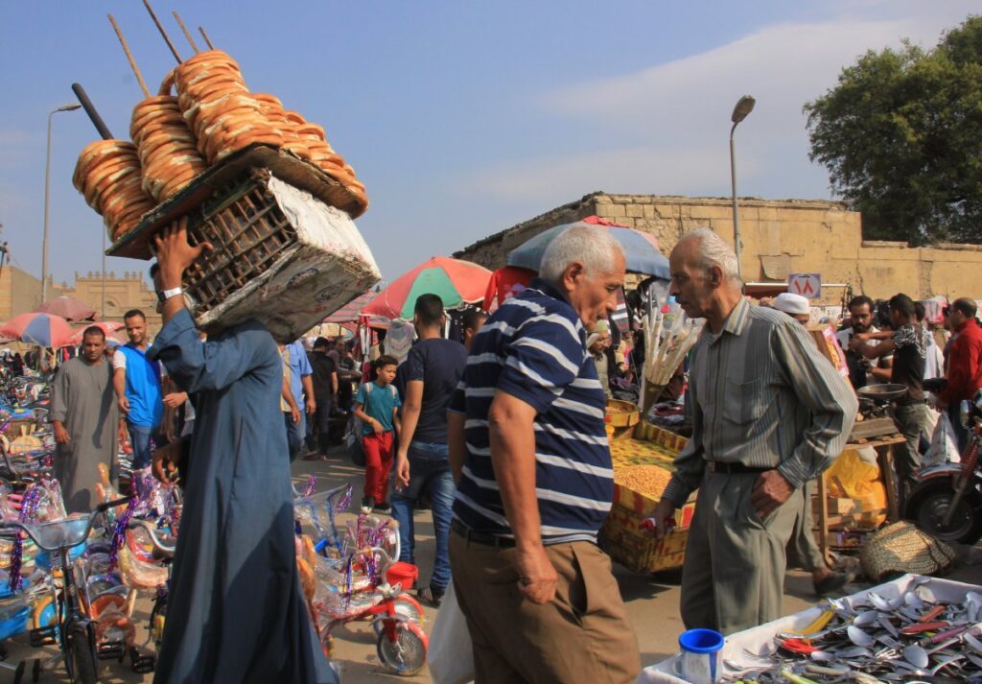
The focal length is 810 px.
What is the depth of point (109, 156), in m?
3.078
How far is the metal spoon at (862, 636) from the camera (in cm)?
239.5
